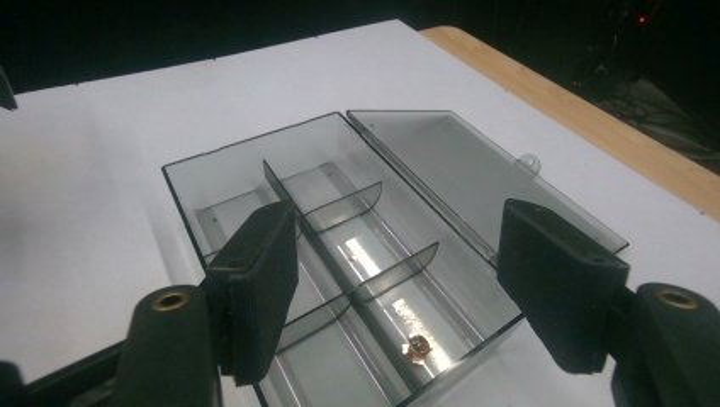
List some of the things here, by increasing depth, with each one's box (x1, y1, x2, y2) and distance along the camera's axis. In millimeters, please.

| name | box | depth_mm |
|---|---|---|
| brass screw | [404, 336, 431, 365] | 196 |
| clear plastic compartment box | [163, 112, 627, 407] | 245 |

